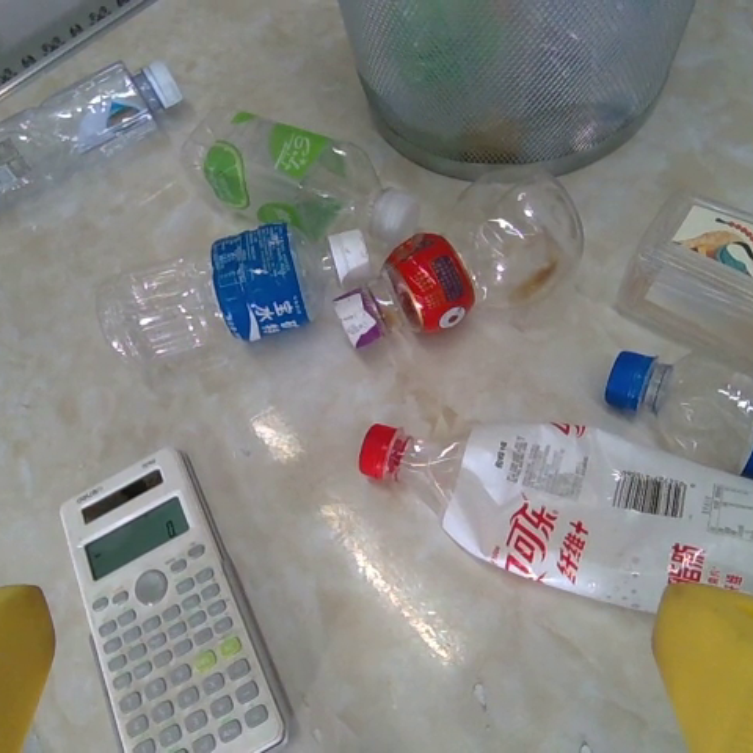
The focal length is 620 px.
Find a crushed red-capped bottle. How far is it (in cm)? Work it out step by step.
Pixel: (585, 510)
Edge pixels: (587, 596), (631, 442)
Apparent size = √((631 - 587)² + (596 - 442)²) = 160 px
Actual size ≈ 7.7 cm
Depth = focal length · actual size / apparent size = 620 · 7.7 / 160 = 29.8 cm
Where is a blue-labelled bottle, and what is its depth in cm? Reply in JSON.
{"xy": [217, 300], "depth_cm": 35.2}
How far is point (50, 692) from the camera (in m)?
0.327
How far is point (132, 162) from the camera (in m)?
0.491
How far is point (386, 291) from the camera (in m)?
0.353
